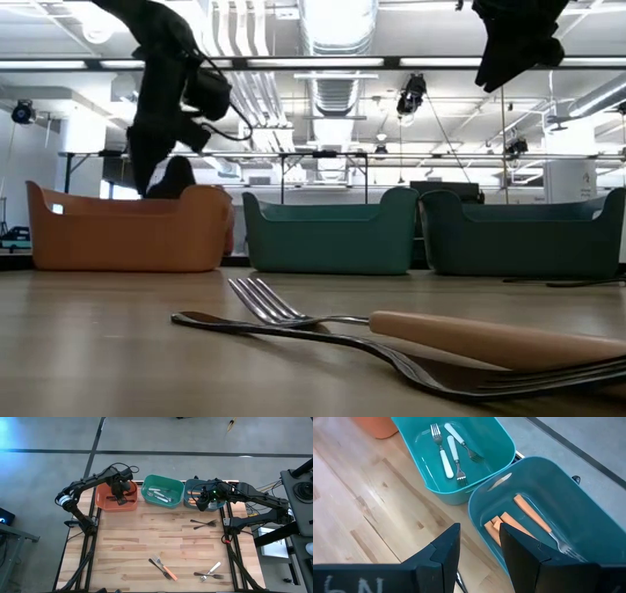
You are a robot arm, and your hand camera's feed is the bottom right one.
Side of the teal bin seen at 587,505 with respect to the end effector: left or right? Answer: Right.
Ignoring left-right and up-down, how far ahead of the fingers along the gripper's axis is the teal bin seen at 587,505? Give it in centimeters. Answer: ~15.6 cm.
